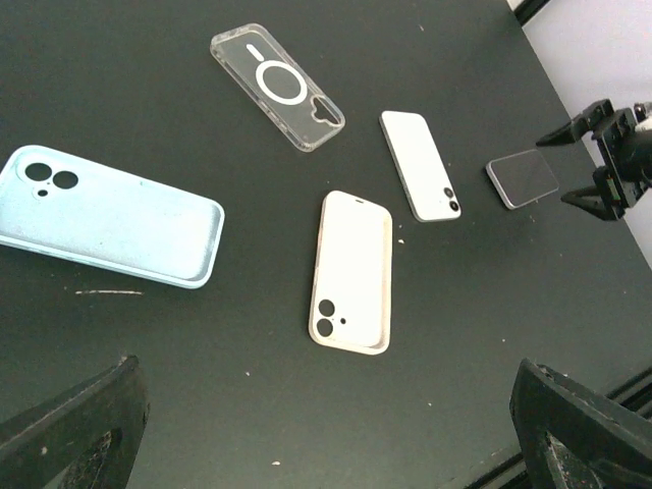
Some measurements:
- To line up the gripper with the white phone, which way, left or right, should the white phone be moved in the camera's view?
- Left
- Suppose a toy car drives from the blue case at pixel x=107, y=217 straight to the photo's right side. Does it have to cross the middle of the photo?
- Yes
